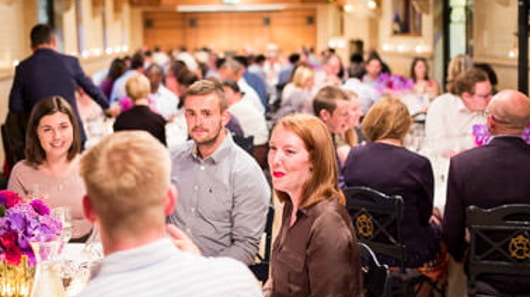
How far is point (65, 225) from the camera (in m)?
2.398
